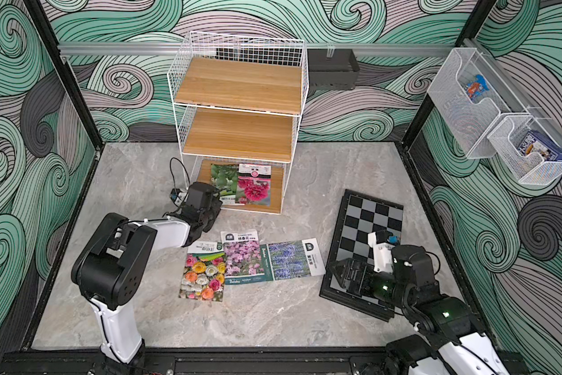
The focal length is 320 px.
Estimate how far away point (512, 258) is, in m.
0.81
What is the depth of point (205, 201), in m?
0.80
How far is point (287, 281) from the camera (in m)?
0.89
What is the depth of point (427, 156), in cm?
115.5
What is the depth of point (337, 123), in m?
1.23
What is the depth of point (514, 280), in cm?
79.9
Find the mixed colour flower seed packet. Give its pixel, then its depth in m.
(203, 279), 0.896 m
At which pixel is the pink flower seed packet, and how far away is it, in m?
(247, 260), 0.928 m
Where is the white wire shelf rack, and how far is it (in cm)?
(239, 100), 75.0 cm
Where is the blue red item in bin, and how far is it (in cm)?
(474, 89), 85.0 cm
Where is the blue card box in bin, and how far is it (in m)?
(533, 141), 0.682 m
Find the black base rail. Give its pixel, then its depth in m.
(333, 369), 0.769 m
